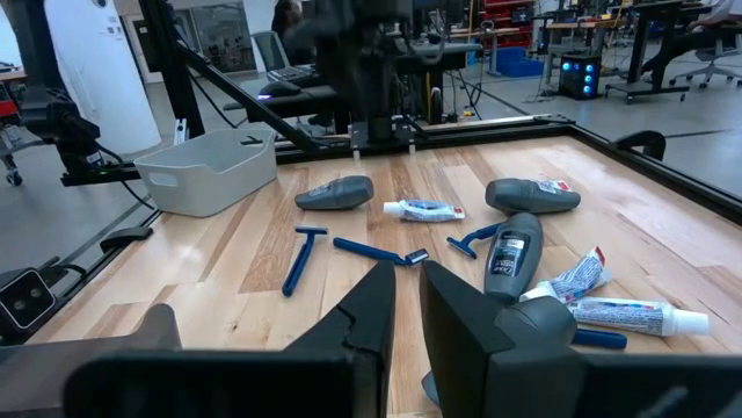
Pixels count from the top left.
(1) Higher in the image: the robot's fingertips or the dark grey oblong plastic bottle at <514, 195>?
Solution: The dark grey oblong plastic bottle at <514, 195> is higher in the image.
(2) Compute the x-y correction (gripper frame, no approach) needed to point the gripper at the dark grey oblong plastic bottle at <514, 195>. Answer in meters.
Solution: It's 0.160 m right and 0.086 m down.
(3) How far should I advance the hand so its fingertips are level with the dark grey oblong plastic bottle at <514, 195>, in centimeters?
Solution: It's 33.3 cm.
